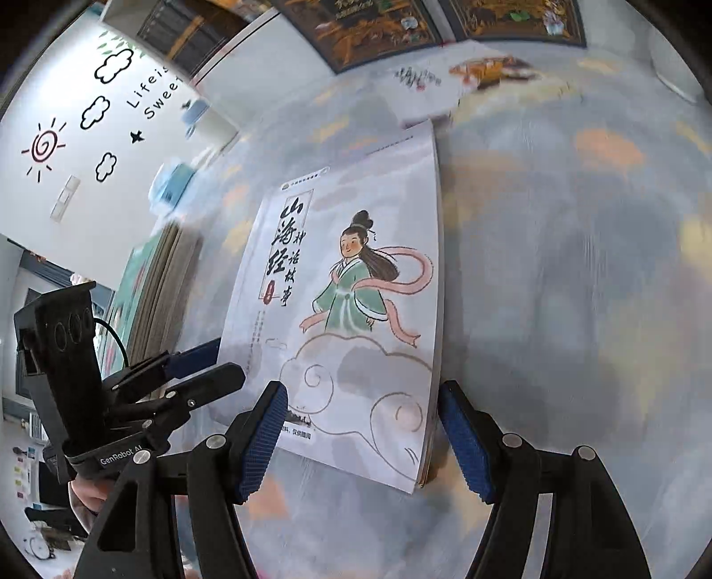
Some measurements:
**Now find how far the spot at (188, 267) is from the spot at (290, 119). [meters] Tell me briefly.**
Going straight from the spot at (290, 119) to the spot at (188, 267) covers 0.280 meters.

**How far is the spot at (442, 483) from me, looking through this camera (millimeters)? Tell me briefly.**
The spot at (442, 483) has a depth from the camera of 111 millimeters.

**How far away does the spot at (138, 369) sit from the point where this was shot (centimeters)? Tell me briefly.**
The estimated depth of the spot at (138, 369) from the camera is 17.1 centimeters.

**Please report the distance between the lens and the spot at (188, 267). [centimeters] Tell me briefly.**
The spot at (188, 267) has a depth from the camera of 29.8 centimeters.

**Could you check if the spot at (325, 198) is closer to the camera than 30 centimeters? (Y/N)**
Y

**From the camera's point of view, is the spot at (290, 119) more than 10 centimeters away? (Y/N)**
Y

